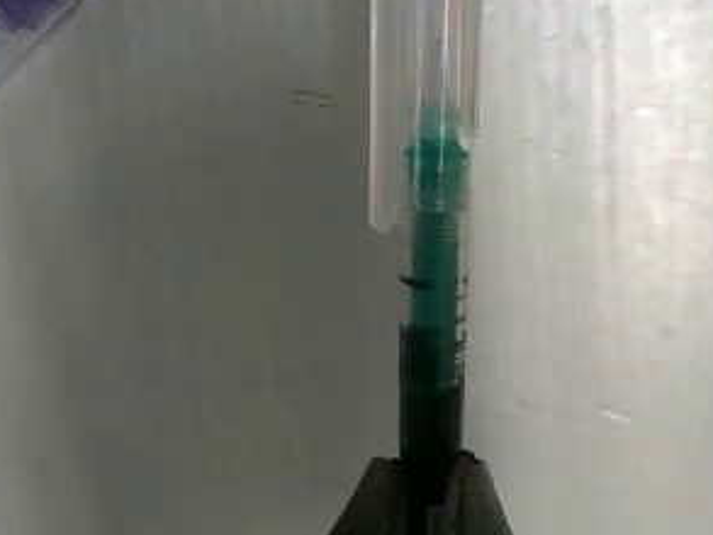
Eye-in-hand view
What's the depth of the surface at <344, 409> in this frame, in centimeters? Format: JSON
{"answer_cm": 18.8}
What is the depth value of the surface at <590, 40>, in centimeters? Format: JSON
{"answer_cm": 16.7}
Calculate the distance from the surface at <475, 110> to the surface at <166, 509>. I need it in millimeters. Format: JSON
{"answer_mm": 101}
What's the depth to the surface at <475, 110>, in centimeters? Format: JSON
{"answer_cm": 17.1}
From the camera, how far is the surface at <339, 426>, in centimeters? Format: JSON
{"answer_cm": 18.9}
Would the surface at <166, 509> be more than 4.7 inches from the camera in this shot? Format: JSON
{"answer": true}
